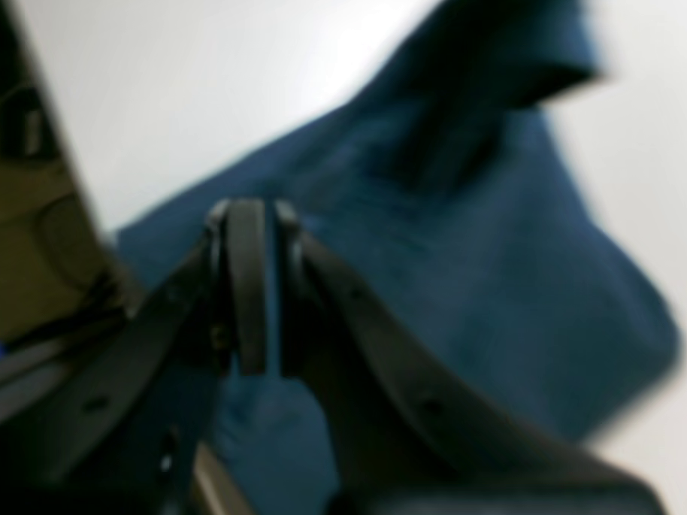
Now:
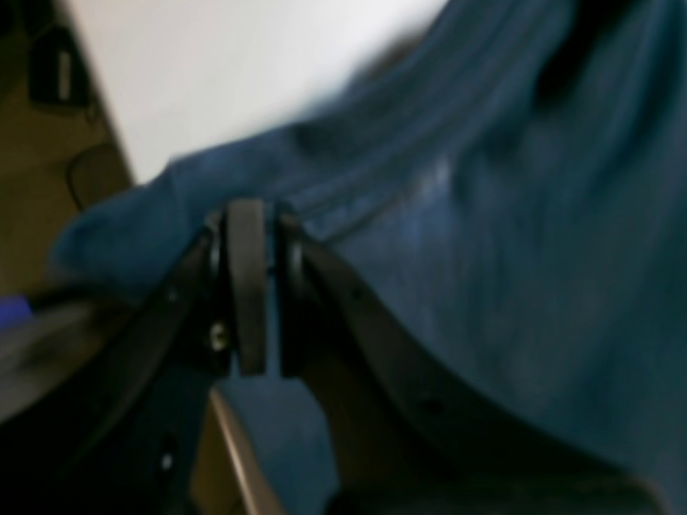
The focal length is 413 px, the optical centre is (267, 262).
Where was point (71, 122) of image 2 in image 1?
[38, 175]
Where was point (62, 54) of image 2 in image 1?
[30, 113]
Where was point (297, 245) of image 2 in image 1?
on the gripper
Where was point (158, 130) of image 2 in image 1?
[116, 180]
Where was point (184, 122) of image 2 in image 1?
[137, 172]
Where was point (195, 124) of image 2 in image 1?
[145, 173]
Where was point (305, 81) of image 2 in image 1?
[231, 136]
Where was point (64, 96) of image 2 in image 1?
[31, 151]
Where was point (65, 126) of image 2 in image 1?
[34, 180]
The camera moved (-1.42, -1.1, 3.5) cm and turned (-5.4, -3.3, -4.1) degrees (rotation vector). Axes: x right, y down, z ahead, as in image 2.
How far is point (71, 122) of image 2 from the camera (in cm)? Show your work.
Same point in image 1: (38, 175)
Lens distortion: small
Without the rotation = (38, 175) rotated by (5.4, 3.3, 4.1) degrees = (71, 121)
Disparity in y = 121 − 122 = -1 px, too small to triangulate
Depth ≈ 84.7 cm
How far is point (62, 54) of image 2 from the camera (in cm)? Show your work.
Same point in image 1: (30, 113)
Lens distortion: small
Without the rotation = (30, 113) rotated by (5.4, 3.3, 4.1) degrees = (64, 57)
Disparity in y = 57 − 54 = 3 px, too small to triangulate
Depth ≈ 78.6 cm
